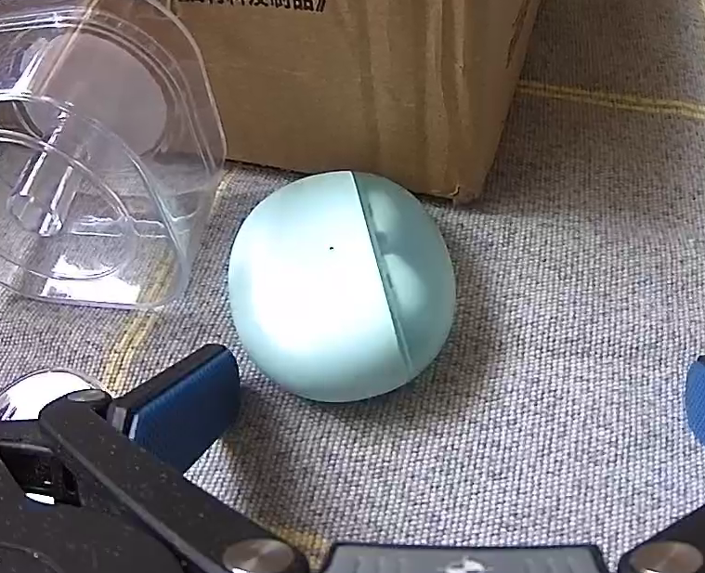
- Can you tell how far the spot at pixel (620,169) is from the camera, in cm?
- 18.7 cm
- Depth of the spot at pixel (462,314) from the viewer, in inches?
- 6.5 in
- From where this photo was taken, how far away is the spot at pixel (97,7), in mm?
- 137 mm
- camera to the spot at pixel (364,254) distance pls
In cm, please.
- 14.3 cm
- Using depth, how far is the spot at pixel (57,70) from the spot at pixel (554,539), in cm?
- 13.7 cm
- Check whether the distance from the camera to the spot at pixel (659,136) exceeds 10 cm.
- yes
